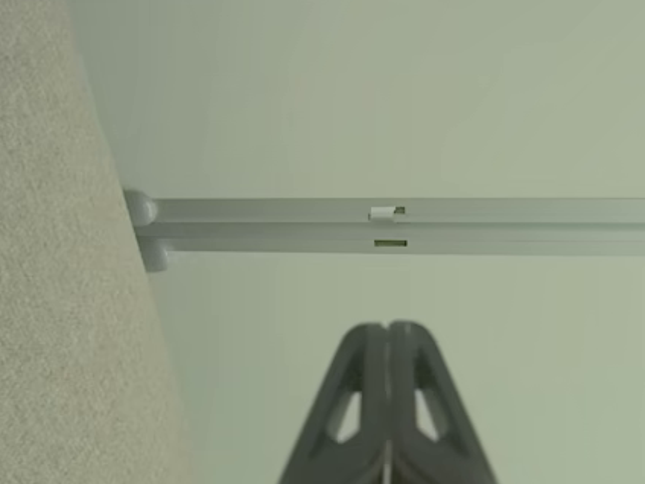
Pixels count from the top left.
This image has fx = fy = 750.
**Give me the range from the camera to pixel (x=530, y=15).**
0.607 meters

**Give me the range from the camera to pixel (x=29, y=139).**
0.328 meters

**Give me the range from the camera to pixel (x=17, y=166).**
0.316 meters

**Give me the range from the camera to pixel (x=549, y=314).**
0.766 meters

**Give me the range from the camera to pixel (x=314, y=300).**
0.804 meters

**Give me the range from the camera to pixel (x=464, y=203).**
0.702 meters

